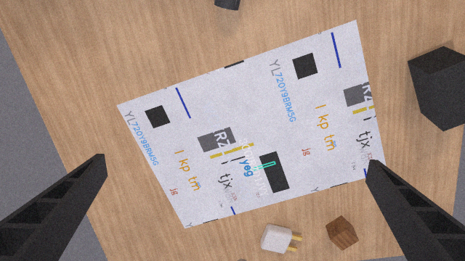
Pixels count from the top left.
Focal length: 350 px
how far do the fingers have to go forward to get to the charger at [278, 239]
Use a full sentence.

Along the tool axis, the charger at [278, 239] sits beyond the tool tip by 274 mm.

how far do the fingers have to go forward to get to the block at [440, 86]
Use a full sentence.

Along the tool axis, the block at [440, 86] sits beyond the tool tip by 234 mm.

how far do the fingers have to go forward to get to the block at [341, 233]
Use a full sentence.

Along the tool axis, the block at [341, 233] sits beyond the tool tip by 265 mm.

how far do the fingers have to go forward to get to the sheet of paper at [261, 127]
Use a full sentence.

Along the tool axis, the sheet of paper at [261, 127] sits beyond the tool tip by 289 mm.

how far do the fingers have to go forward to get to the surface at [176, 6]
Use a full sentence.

Along the tool axis, the surface at [176, 6] sits beyond the tool tip by 285 mm.

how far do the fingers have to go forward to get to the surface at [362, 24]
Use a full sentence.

Along the tool axis, the surface at [362, 24] sits beyond the tool tip by 287 mm.

